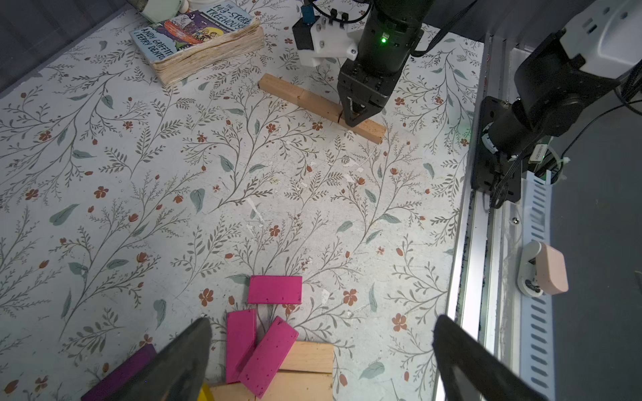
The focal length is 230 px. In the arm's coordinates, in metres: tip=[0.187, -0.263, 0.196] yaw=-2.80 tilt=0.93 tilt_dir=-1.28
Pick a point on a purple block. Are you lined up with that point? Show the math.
Purple block: pixel (110, 385)
Going straight down, the gripper lands at: (311, 322)
Gap right in the image: about -0.188 m
Gap up in the image: about -0.049 m
Image right, in the arm's axes = (cos(yaw), sin(yaw)) = (cos(-2.80), sin(-2.80)) = (-0.942, -0.335)
Image up, in the arm's axes = (-sin(yaw), cos(yaw)) = (0.335, -0.942)
Move = gap right * image right + gap up * image up = -0.188 * (-0.942, -0.335) + (-0.049) * (0.335, -0.942) = (0.161, 0.109) m
Target = tip + move = (0.187, -0.263) + (0.161, 0.109) = (0.348, -0.154) m
Length of the move = sqrt(0.161^2 + 0.109^2) = 0.194 m
Lined up (within 0.02 m)? 0.194 >= 0.02, so no
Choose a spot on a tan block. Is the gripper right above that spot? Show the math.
Tan block: pixel (311, 357)
Going straight down, the gripper lands at: (311, 322)
Gap right in the image: about 0.000 m
Gap up in the image: about -0.030 m
Image right, in the arm's axes = (cos(yaw), sin(yaw)) = (cos(-2.80), sin(-2.80)) = (-0.942, -0.335)
Image up, in the arm's axes = (-sin(yaw), cos(yaw)) = (0.335, -0.942)
Move = gap right * image right + gap up * image up = 0.000 * (-0.942, -0.335) + (-0.030) * (0.335, -0.942) = (-0.010, 0.028) m
Target = tip + move = (0.187, -0.263) + (-0.010, 0.028) = (0.177, -0.235) m
Length of the move = sqrt((-0.010)^2 + 0.028^2) = 0.030 m
Lined up (within 0.02 m)? 0.030 >= 0.02, so no
